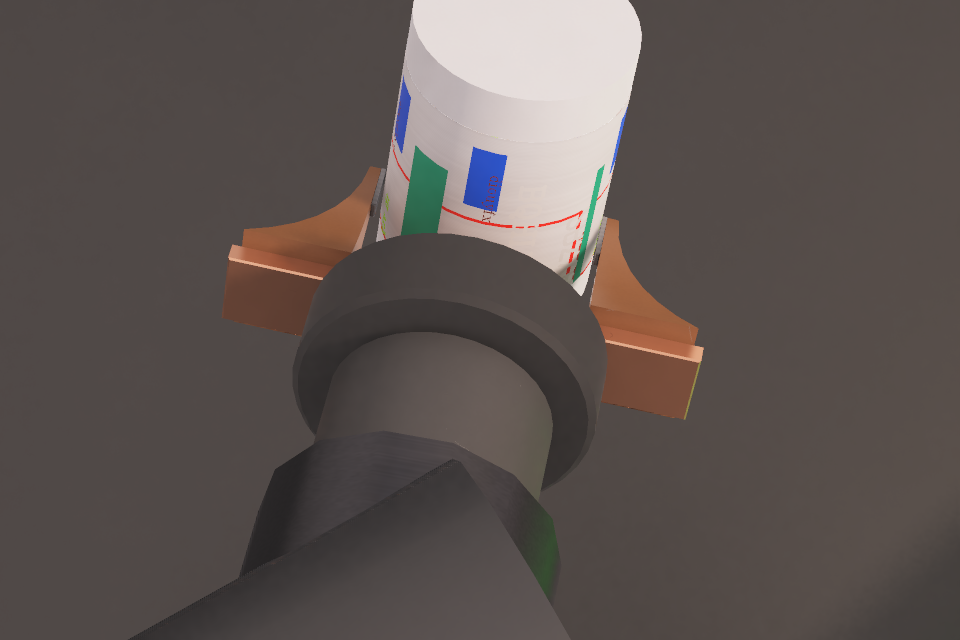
> what is distance of the bottle at (511, 124) to the camera
Report lengths in inches.
32.7 inches
> What's the range from the camera to pixel (499, 325)? Report lengths in inches.
31.8 inches
> Pixel (731, 41) — depth? Report lengths in inches.
48.2 inches
> Estimate depth: pixel (510, 495). Report lengths in inches.
30.4 inches
> Is pixel (128, 353) nearer to the point the photo was taken from than pixel (438, 440)?
nope
> Which is farther from the spot the photo was taken from, pixel (316, 557) or pixel (601, 426)?
pixel (601, 426)
> need distance pixel (438, 440) to the bottle at (511, 124)
Report lengths in inches.
4.0 inches
